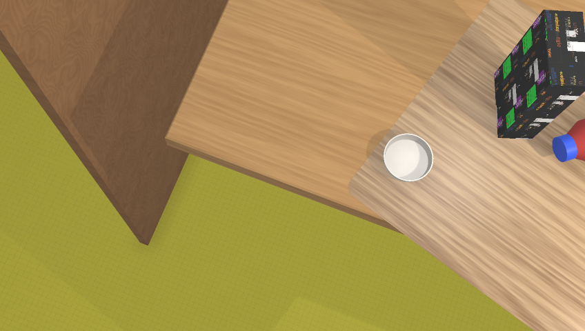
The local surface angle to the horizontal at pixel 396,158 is 0°.
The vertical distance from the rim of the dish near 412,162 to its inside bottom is 1 centimeter.
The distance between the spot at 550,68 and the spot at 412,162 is 19 centimeters.
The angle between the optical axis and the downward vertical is 18°.
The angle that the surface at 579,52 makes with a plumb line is 90°.
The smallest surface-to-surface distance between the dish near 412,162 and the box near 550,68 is 9 centimeters.
